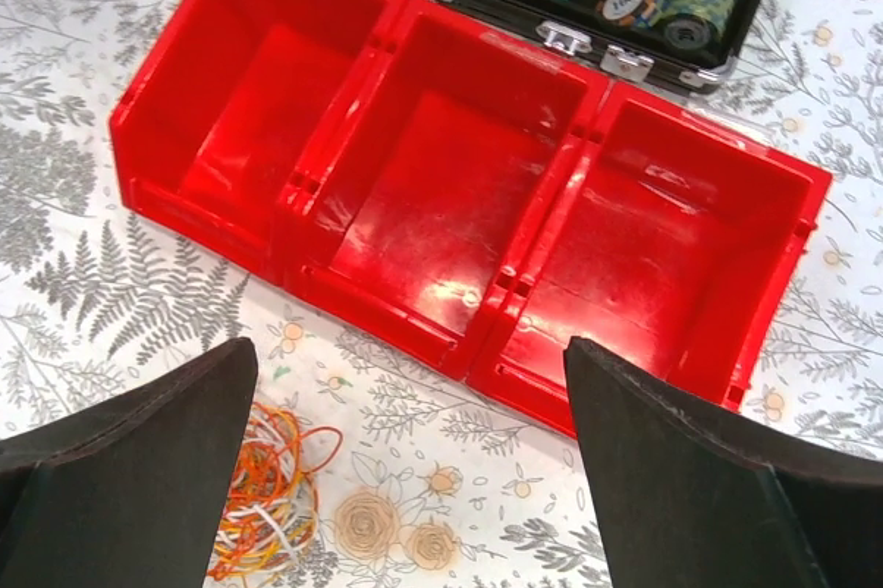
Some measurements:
The along-axis distance from the fingertips to the red tray at pixel 445,184 works out to 20.9 cm.
The side of the gripper that the red tray at pixel 445,184 is on is the right.
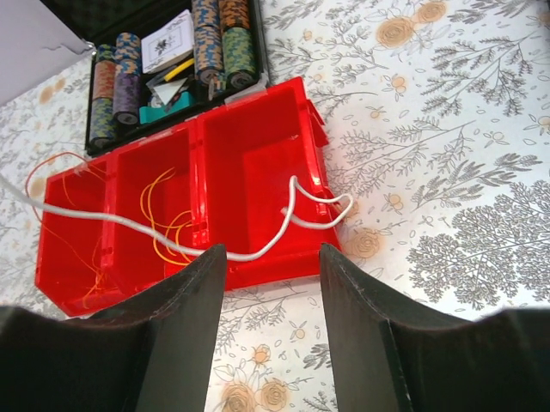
The along-axis distance from the fingertips to the red tray at pixel 234,156 works out to 21.6 cm.
The side of the gripper that the red tray at pixel 234,156 is on is the left.
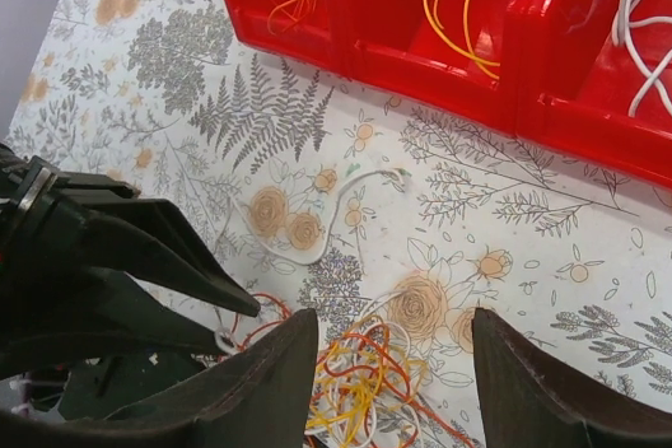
The along-axis distance from the fingertips to the red tray at pixel 567,85 works out to 15.0 cm.
The side of the gripper that the red tray at pixel 567,85 is on is the right.
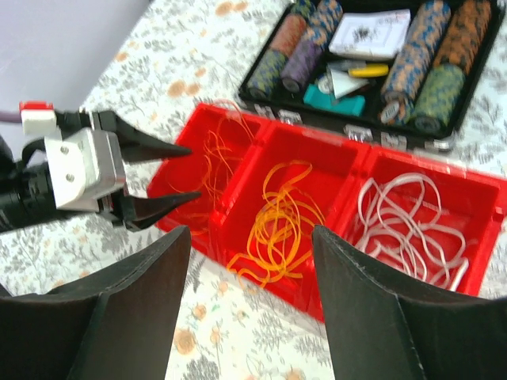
The along-axis distance from the fingertips to the red tray at pixel 474,197 works out to 9.7 cm.
The side of the gripper that the red tray at pixel 474,197 is on is the right.
